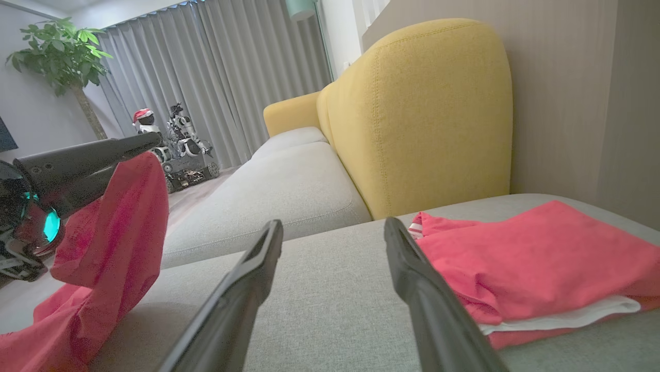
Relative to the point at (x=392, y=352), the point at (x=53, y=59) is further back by 215.9 centimetres.
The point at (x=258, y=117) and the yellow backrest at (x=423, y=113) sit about 345.7 centimetres from each other.
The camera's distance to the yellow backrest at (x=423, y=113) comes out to 47.8 centimetres.
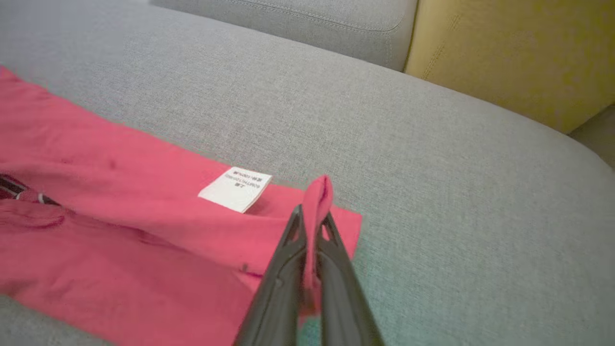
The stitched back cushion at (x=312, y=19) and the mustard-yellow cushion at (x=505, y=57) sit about 31.3 centimetres from each other.
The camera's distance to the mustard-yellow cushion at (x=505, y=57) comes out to 32.5 centimetres.
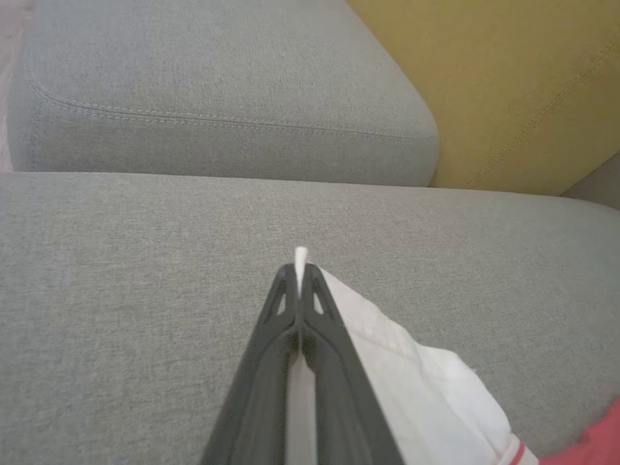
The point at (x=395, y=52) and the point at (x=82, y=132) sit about 57.8 centimetres from each other.
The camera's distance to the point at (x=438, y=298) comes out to 21.3 centimetres.
